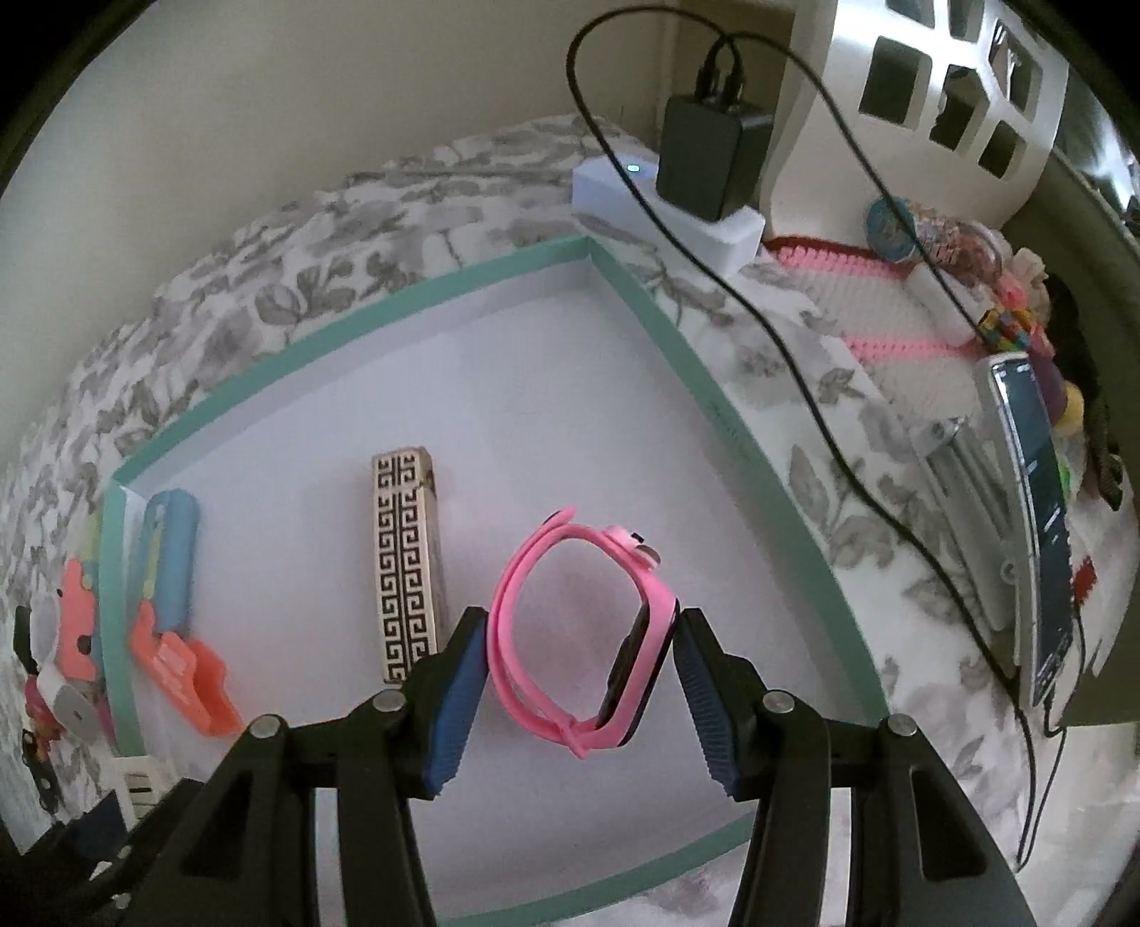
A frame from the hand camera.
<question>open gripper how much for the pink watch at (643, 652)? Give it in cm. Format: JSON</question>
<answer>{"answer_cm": 4.8}</answer>
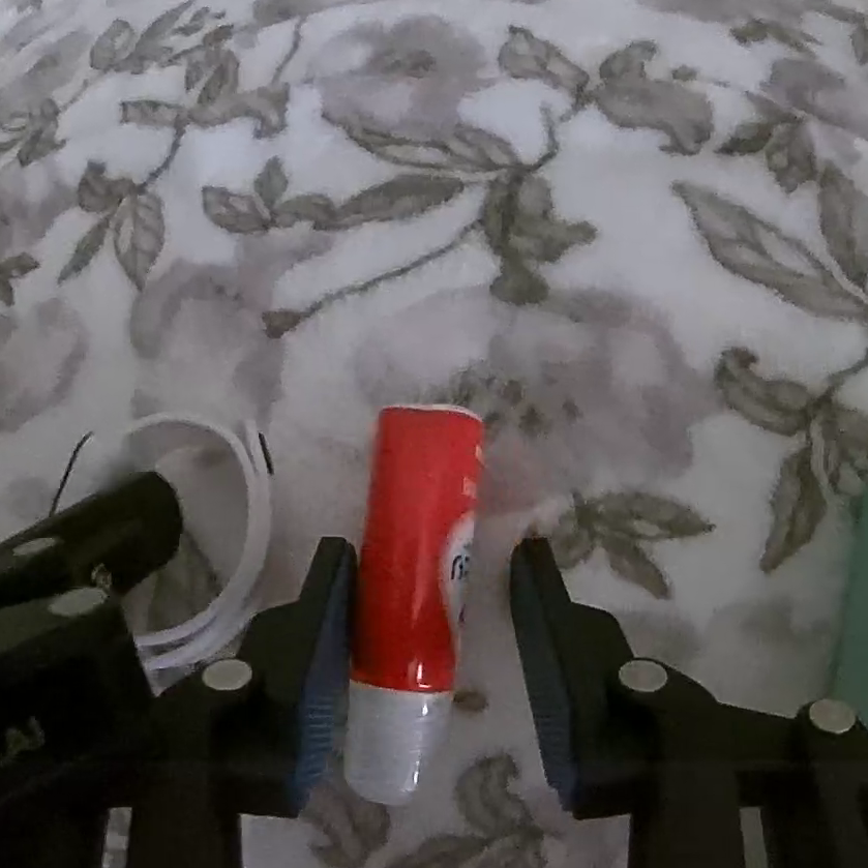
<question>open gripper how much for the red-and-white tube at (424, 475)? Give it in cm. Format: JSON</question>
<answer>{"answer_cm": 1.8}</answer>
